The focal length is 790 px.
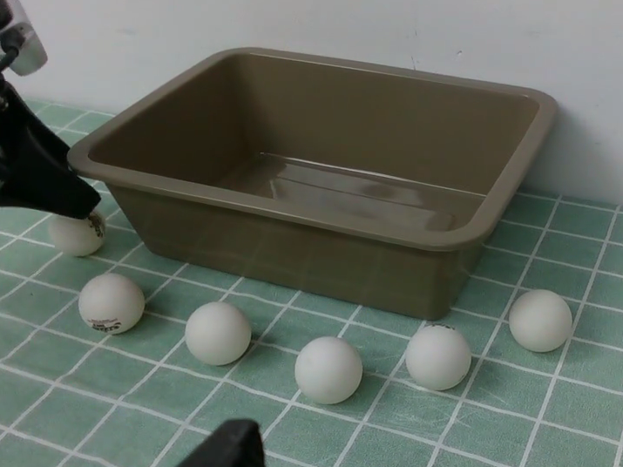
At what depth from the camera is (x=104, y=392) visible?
0.508 metres

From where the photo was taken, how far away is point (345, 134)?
2.267 feet

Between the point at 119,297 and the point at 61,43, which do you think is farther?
the point at 61,43

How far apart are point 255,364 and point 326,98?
0.265 m

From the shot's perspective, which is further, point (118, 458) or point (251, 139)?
point (251, 139)

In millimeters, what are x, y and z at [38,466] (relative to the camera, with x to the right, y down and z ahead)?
(-151, 131, 465)

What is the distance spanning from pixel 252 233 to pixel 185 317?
0.262ft

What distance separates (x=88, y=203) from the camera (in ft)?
1.868

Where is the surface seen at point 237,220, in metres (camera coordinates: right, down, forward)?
(-0.048, -0.008, 0.532)

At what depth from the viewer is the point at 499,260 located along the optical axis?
0.585m

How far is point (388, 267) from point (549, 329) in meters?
0.109

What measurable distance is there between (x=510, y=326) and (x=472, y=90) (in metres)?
0.203

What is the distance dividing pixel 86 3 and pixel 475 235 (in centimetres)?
50.0

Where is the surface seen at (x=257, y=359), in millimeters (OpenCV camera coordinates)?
(-35, 82, 518)

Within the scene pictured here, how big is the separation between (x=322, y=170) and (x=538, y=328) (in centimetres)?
29.2

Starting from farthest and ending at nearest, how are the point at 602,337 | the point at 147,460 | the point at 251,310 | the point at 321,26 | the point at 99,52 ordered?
1. the point at 99,52
2. the point at 321,26
3. the point at 251,310
4. the point at 602,337
5. the point at 147,460

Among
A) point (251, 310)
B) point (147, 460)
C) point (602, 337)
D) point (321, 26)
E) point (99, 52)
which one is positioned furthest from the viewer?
point (99, 52)

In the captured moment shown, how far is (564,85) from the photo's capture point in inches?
23.76

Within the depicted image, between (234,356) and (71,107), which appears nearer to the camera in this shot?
(234,356)

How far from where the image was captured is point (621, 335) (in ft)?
1.643

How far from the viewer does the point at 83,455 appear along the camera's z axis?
46.7 centimetres

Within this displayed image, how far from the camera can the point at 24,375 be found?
1.744ft

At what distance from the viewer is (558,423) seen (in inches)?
17.49
